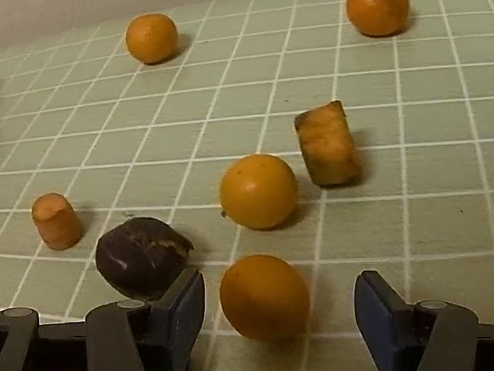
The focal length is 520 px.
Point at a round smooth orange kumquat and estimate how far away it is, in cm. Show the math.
Pixel: (264, 297)
Endpoints: (219, 298), (310, 298)
Apparent size = 310 - 219 = 91 px
Physical size ≈ 3.3 cm
Depth = focal length · physical size / apparent size = 520 · 3.3 / 91 = 18.9 cm
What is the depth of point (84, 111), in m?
0.355
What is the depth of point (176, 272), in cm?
21.2
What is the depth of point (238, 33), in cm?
38.7
